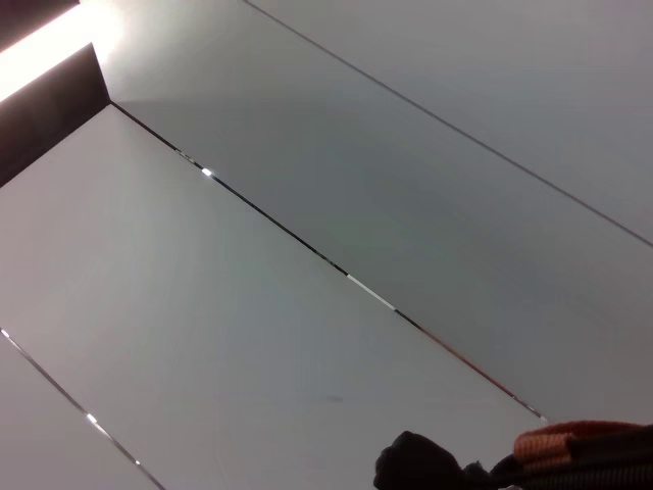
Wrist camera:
> I'm checking: the point at [313, 175] further than 500 mm from the camera?
yep
> Of the point at [621, 66] and the point at [292, 421], which one is farther from the camera? Tell me briefly.
The more distant is the point at [292, 421].
> Could you check if the point at [494, 109] is closer to the camera than 1000 mm?
yep
> Estimate the true distance between the point at [292, 421] and the point at [313, 175]. Tell me briefly.
Approximately 345 mm.
> Am I right that the point at [450, 105] is closer to the camera than the point at [248, 407], or not?
yep
